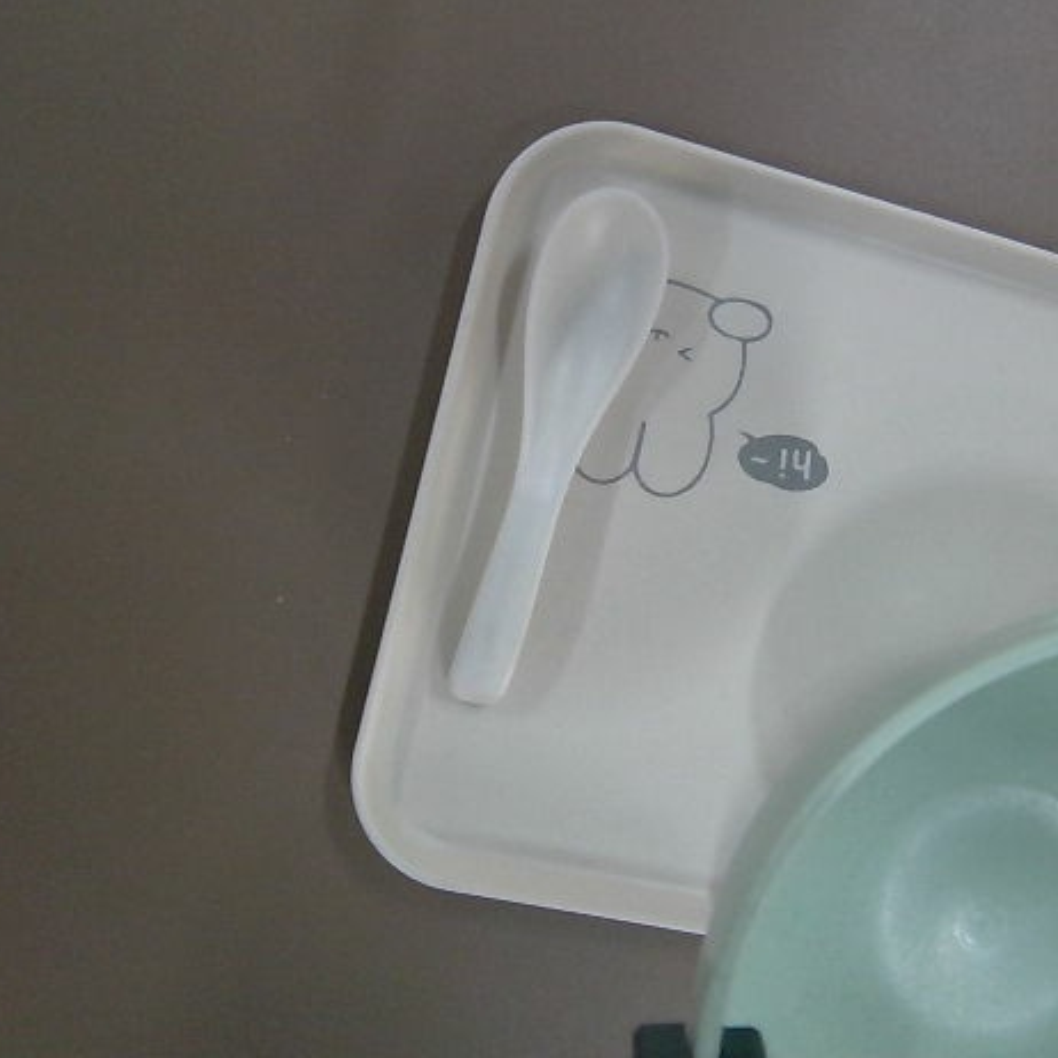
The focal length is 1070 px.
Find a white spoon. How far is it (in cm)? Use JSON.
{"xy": [601, 273], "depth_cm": 29.3}
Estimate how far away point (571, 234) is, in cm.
28.7
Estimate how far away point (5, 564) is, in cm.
28.8
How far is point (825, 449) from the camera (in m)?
0.322
